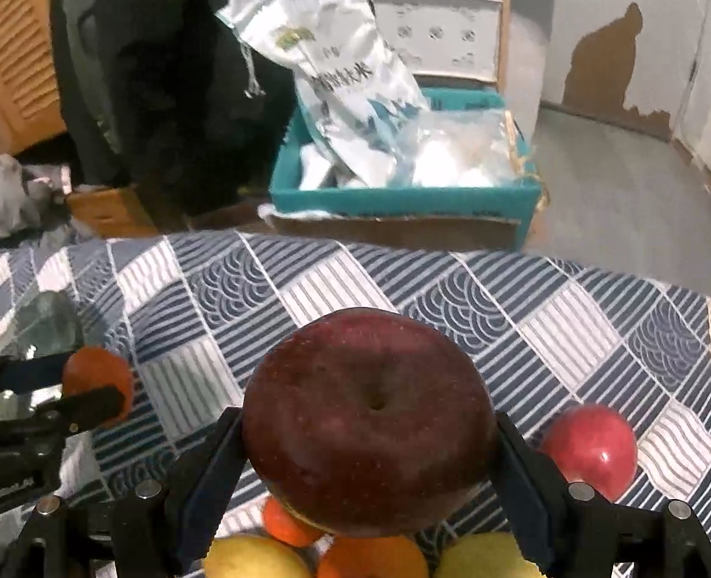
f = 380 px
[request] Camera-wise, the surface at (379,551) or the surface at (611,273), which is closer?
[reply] surface at (379,551)
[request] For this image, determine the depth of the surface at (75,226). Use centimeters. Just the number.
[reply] 84.8
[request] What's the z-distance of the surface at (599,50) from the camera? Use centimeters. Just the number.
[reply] 99.8
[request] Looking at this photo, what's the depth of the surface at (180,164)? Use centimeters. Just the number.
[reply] 57.2
